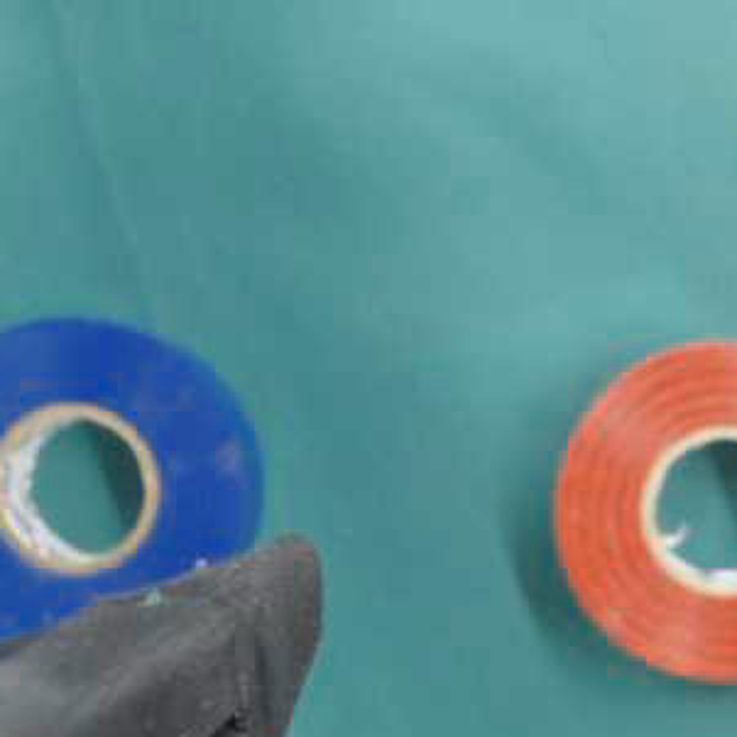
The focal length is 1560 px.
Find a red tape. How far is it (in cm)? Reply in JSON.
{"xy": [730, 625], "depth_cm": 34.7}
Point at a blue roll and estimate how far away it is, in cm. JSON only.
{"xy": [37, 380], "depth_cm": 34.9}
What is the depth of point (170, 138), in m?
0.361
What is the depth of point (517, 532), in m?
0.364
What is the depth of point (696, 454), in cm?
36.0
